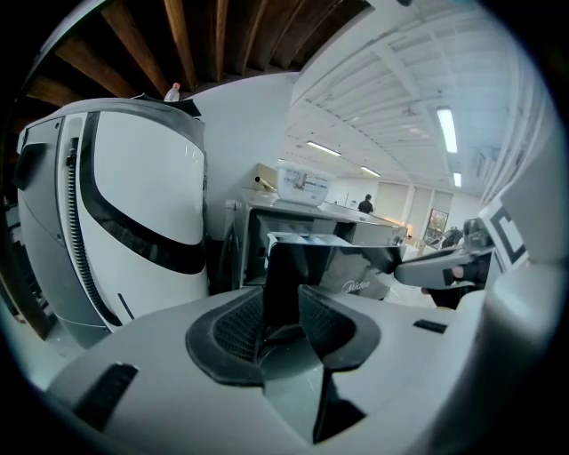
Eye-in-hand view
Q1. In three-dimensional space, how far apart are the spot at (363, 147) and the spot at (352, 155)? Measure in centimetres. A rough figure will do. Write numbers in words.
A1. Seventy-six centimetres.

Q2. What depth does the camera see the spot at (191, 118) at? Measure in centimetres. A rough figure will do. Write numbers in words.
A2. Twenty-eight centimetres.

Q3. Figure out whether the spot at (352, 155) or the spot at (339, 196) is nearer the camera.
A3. The spot at (352, 155).

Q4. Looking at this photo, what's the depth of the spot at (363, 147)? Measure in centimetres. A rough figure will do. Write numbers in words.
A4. Three hundred twenty-three centimetres.

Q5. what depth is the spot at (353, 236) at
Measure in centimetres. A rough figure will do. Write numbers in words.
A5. Twenty-five centimetres.

